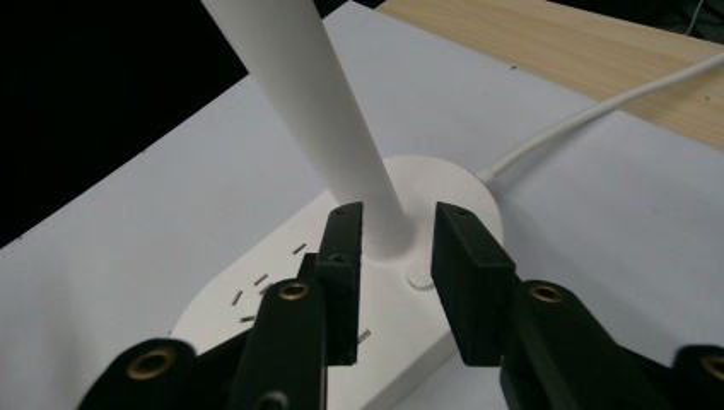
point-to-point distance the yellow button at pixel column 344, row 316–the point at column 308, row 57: Can't see any yellow button.
pixel of the small round button: column 419, row 275
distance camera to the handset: No handset in view.
nearest pick (the point at column 156, row 234, the point at column 625, row 190): The point at column 625, row 190.
